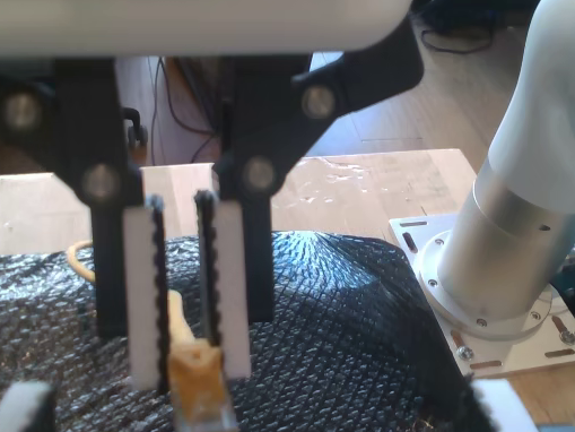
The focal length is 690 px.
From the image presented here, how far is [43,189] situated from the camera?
674mm

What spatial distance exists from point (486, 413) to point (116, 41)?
0.09 metres

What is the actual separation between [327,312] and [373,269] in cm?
6.9

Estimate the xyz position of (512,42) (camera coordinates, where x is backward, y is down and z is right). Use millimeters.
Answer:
(-2697, -669, 867)

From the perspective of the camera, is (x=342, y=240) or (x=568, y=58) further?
(x=342, y=240)

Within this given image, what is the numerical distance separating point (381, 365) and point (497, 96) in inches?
83.31

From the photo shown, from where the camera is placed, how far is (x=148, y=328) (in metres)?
0.15

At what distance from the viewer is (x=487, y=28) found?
2.75 metres

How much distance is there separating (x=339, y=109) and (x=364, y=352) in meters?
0.37

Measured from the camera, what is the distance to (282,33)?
4.50 inches

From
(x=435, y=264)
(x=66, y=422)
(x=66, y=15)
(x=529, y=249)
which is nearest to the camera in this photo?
(x=66, y=15)

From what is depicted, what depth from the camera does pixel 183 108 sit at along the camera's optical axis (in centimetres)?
200.7

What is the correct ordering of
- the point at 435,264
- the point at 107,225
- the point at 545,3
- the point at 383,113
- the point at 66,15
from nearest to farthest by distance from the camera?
the point at 66,15
the point at 107,225
the point at 545,3
the point at 435,264
the point at 383,113

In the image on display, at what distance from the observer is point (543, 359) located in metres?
0.61

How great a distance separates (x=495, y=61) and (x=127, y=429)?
243.0 cm

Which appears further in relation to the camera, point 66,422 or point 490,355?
point 490,355

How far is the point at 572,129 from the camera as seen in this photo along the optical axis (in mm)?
471

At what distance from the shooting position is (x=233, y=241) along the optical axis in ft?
0.49

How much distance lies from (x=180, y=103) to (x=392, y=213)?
1404mm

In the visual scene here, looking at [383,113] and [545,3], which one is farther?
[383,113]

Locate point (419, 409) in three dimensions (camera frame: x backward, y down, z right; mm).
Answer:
(-473, 132, 90)

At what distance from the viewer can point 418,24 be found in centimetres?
267.3

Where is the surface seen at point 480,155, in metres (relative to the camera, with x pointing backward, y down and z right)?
(-2.192, -0.190, 0.608)
